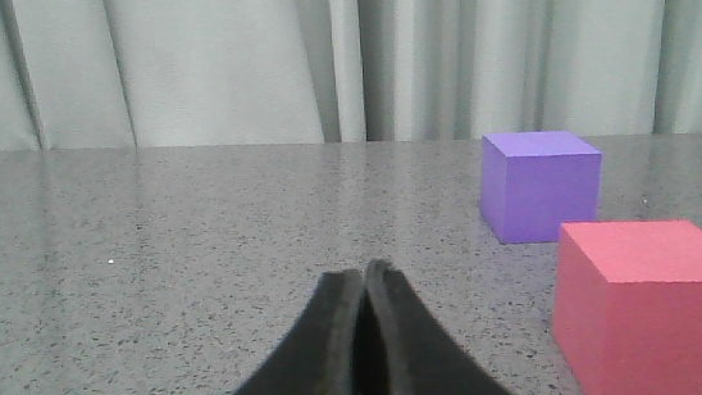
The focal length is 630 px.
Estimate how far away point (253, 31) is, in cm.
63.0
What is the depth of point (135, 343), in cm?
31.0
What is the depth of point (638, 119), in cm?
67.2
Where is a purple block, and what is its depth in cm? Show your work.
Pixel: (541, 176)
Edges: (482, 186), (598, 186)
Apparent span = 598 − 482 = 116 px
Physical span ≈ 7.8 cm
Depth = focal length × physical span / apparent span = 630 × 7.8 / 116 = 42.4 cm
